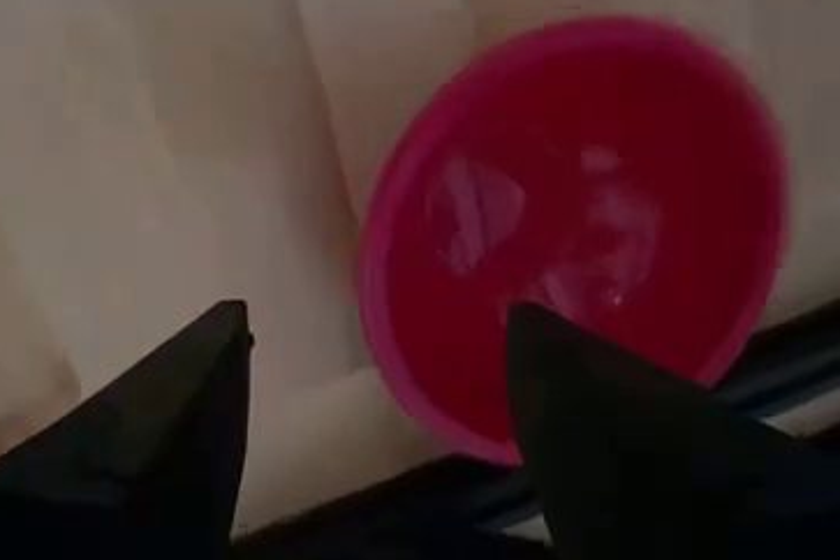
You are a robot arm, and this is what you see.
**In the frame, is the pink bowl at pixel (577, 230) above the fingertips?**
yes

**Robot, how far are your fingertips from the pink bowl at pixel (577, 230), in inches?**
roughly 6.0 inches

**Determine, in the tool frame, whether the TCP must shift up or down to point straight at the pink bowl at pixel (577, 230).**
down

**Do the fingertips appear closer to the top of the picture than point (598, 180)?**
no

